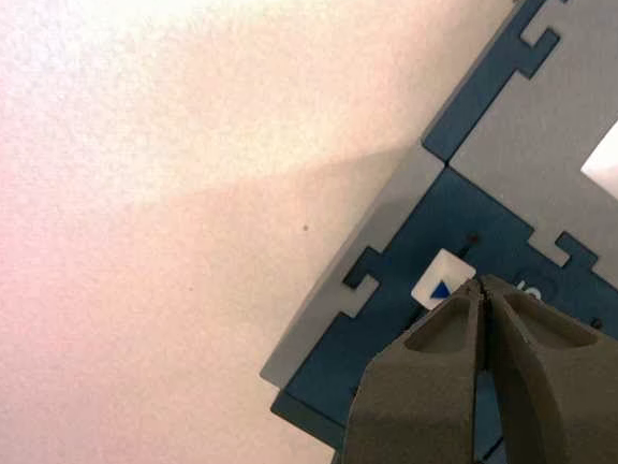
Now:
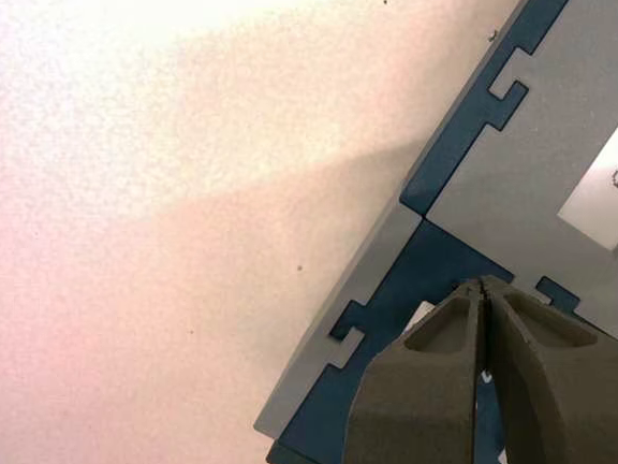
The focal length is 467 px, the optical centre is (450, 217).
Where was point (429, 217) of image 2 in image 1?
[452, 164]
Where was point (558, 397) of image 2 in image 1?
on the gripper
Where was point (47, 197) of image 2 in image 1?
[46, 142]
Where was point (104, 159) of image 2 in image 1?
[108, 105]
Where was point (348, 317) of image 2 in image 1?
[363, 264]
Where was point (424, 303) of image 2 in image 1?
[441, 252]
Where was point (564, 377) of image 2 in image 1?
on the gripper
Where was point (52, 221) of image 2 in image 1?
[49, 168]
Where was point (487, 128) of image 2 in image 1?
[516, 75]
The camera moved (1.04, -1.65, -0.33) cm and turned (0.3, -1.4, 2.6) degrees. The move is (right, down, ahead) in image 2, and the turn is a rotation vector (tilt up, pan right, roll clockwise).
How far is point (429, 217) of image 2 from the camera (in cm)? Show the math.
Match in image 1: (452, 164)
Lens distortion: small
With the camera's turn undone = (452, 164) rotated by (-0.3, 1.4, -2.6) degrees = (461, 166)
Disparity in y = 166 - 217 = -51 px
Pixels from centre = 166 - 217 = -51 px
Depth = (focal length * move down - pixels from centre * move ahead) / disparity = (467 * (-1.65) - (-51) * (-0.33)) / (-51) = (-770.55 - 16.83) / (-51) = -787.38 / (-51) = 15.4 cm
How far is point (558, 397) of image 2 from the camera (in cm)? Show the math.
Match in image 1: it moves with the camera, so can't triangulate
Estimated depth ≈ 7.2 cm
